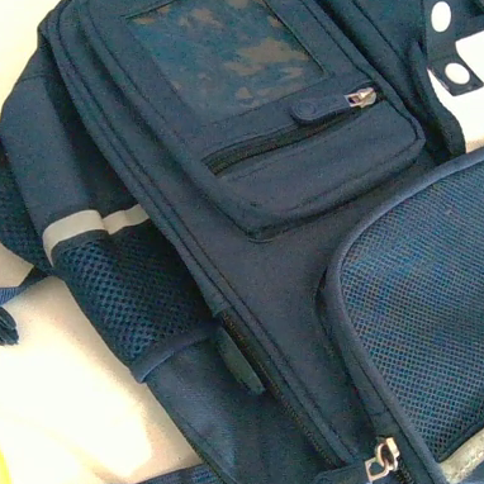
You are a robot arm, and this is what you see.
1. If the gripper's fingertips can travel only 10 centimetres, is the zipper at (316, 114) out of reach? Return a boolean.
True
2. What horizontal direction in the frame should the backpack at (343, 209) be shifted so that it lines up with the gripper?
Left.
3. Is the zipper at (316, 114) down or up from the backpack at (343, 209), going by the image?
Up.
